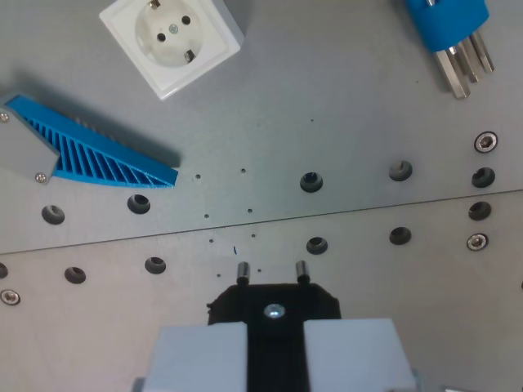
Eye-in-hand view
**What's farther from the viewpoint: point (40, 156) or point (165, 203)?**
point (165, 203)

**Estimate the distance from the camera to point (232, 177).**
39.4 cm

**I'm trying to figure out if point (366, 308) or point (469, 124) is closer to the camera. Which?**
point (469, 124)

**So is point (93, 319) further from the camera than 20 cm, would you say? Write 1 for yes and 0 for no.**
1

**At what distance from the camera does point (412, 137) appear?**
38.3 cm

**Next, the distance between point (165, 203) and point (366, 308).**
20.9 cm

**What is the true 3D distance from point (232, 177) to point (469, 124)?**
18.7 cm

